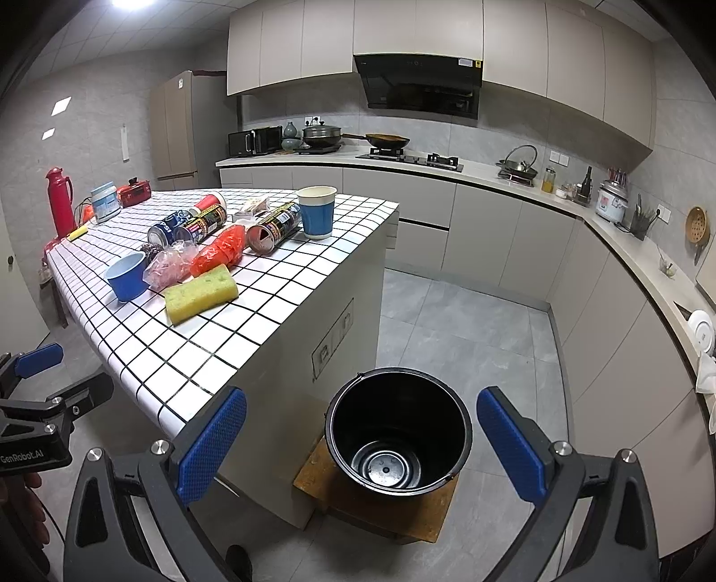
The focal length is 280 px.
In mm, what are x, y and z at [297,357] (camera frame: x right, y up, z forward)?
(-98, -74, 415)

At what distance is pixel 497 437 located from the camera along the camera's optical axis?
0.087 m

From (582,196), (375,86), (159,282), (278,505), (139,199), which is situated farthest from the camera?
(375,86)

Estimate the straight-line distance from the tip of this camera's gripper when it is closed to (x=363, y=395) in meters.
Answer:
0.400

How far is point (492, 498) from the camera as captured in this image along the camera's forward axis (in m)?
0.811

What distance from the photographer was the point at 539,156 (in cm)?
156.5

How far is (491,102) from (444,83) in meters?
0.401

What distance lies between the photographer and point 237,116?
2.158 metres

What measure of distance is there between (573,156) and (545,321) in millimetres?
1343

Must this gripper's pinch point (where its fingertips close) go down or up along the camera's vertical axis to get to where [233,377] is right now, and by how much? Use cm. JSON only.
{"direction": "down", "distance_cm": 3.1}

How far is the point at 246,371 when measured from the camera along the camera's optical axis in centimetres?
26.8

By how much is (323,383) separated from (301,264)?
0.284 metres

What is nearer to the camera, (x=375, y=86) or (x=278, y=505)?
(x=278, y=505)

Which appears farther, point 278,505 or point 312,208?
point 278,505

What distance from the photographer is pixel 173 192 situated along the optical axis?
0.918 m

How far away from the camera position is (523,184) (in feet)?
5.088

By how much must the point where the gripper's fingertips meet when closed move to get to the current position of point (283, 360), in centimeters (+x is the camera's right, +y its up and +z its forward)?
(-10.7, -3.3, 23.4)

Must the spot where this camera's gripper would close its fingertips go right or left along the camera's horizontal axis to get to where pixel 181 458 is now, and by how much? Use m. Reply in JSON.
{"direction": "left", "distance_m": 0.054}

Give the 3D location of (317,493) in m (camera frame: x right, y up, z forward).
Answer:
(-0.100, -0.418, 0.519)

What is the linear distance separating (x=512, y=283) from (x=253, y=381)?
1.898 meters

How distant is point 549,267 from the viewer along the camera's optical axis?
1540 millimetres

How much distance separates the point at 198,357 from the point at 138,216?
2.797 feet

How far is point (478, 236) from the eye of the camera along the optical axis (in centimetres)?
165.9

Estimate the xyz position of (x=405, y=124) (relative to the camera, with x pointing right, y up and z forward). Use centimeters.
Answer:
(35.8, 149.6, 184.8)

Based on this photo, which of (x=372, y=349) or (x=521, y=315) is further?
(x=521, y=315)

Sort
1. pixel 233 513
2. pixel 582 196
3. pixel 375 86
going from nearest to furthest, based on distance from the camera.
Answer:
pixel 233 513 < pixel 582 196 < pixel 375 86

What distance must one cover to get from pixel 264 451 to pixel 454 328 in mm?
1418
